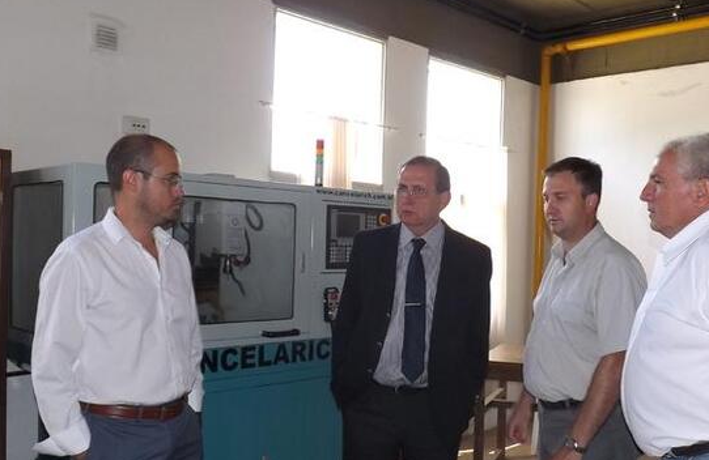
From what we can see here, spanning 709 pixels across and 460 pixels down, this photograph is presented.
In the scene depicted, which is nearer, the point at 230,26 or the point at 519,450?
the point at 230,26

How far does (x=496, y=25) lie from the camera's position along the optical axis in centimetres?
511

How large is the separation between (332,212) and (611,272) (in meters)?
1.37

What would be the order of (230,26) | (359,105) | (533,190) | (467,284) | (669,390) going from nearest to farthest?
(669,390)
(467,284)
(230,26)
(359,105)
(533,190)

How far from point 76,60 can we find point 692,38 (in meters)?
3.97

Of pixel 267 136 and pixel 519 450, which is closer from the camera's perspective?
pixel 267 136

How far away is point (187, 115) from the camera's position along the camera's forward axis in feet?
11.4

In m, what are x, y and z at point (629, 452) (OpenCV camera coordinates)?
(0.81, 0.65, 1.96)

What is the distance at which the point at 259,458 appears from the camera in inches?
107

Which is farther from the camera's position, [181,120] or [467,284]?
[181,120]

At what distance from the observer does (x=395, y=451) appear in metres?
2.17

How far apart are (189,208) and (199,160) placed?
0.97 metres

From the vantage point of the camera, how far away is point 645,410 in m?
1.51

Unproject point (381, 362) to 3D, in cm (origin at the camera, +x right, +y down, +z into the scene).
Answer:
(8, 41, 215)

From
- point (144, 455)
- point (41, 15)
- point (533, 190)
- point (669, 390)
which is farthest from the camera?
point (533, 190)

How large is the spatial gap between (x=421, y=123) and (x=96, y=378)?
3176 mm

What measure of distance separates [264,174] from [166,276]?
180 cm

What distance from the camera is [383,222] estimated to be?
3179 mm

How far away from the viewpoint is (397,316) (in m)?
2.18

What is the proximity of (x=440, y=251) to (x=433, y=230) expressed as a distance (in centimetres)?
7

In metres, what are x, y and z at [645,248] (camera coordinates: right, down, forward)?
(2.10, 0.14, 4.86)

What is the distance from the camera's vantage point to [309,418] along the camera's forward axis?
286 cm

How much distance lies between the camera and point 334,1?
161 inches
